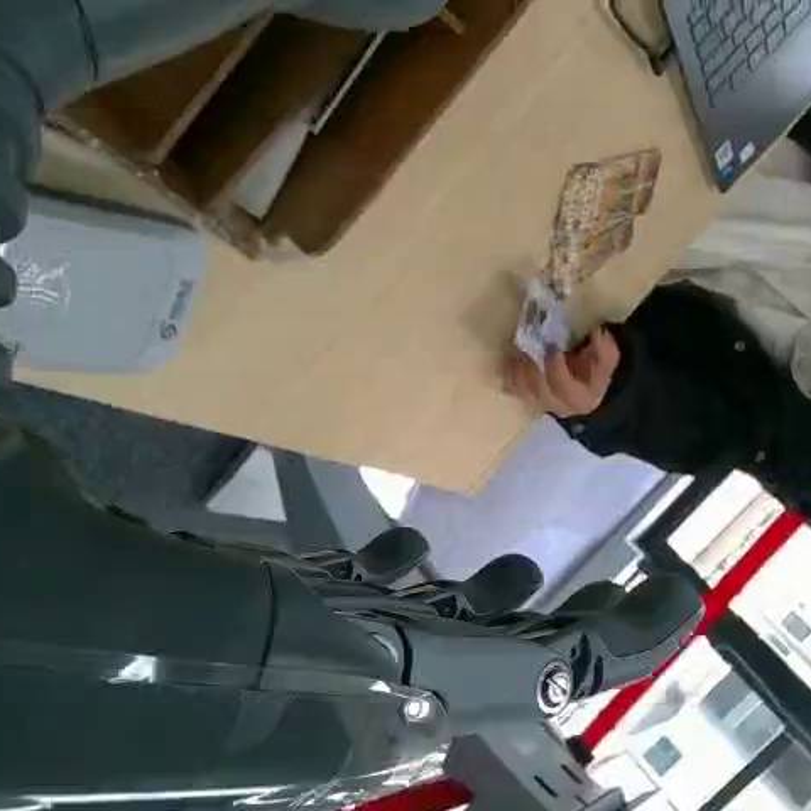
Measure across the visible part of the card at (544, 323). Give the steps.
True size ≈ 5.7 cm
Edge pixels: (535, 361), (553, 294)
Size in the image = √((553 - 535)² + (361 - 294)²) = 69 px
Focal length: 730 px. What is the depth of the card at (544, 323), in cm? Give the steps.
Distance = focal length × true size / size in the image = 730 × 5.7 / 69 = 60.3 cm
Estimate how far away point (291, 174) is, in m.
0.28
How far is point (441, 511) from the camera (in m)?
2.34
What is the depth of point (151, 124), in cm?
23.8
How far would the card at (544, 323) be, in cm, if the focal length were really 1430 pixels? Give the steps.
Distance = focal length × true size / size in the image = 1430 × 5.7 / 69 = 118.1 cm
